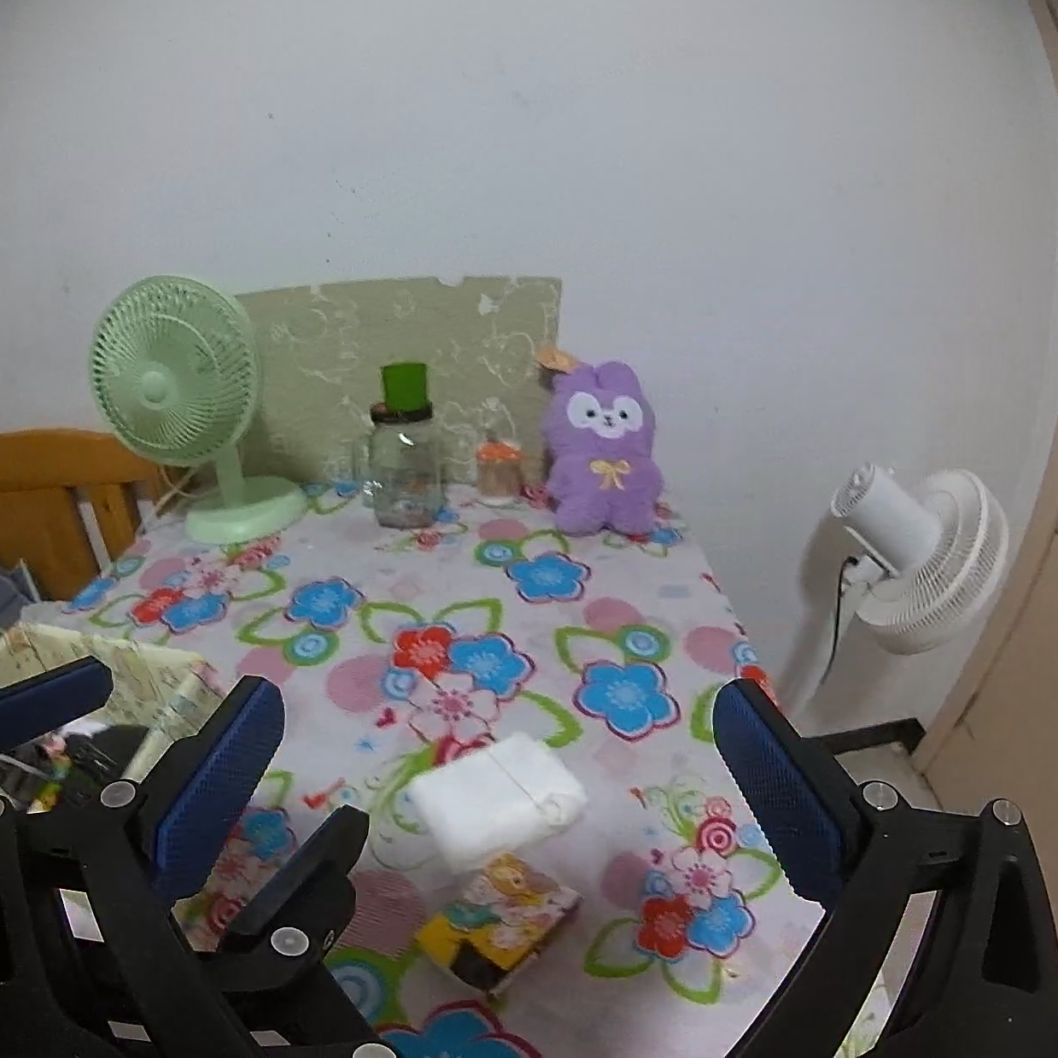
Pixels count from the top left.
**If someone said the green desk fan @ column 177, row 393 is to the right of the white floor fan @ column 920, row 564 in this photo, would they be wrong?**
yes

**If things can only be pushed leftward in the camera's view, which of the green desk fan @ column 177, row 393 or the white floor fan @ column 920, row 564 should be pushed to widen the gap between them?**
the green desk fan

**Cutting the photo along a vertical line between the green lid @ column 405, row 387 and the purple plush @ column 604, row 453, which half, right or left, would the purple plush @ column 604, row 453 end up in?**
right

**To make 'the small yellow patterned pack @ column 501, row 913 is ___ the camera than the white floor fan @ column 920, row 564' true, which would you put in the blank, farther from or closer to?**
closer to

**From the camera's angle, does the green lid @ column 405, row 387 head right if it's pushed at the purple plush @ column 604, row 453?**
yes

